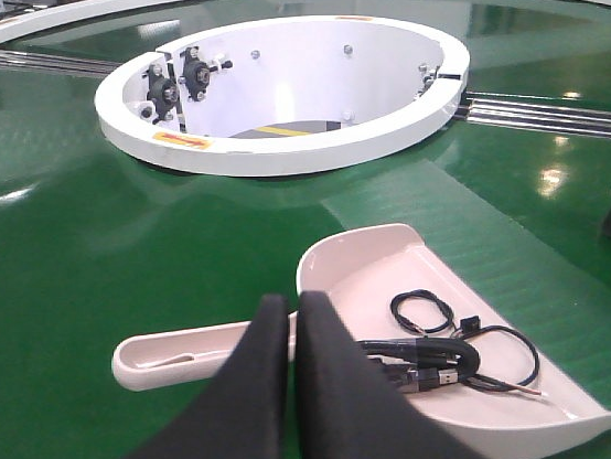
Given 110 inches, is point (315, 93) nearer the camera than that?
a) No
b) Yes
b

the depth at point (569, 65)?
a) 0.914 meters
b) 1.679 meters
a

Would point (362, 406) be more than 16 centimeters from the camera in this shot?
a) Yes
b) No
b

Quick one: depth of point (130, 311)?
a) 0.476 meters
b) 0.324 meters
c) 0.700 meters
a

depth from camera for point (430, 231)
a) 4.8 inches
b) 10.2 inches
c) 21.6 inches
c

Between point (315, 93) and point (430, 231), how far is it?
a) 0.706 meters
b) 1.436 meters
a

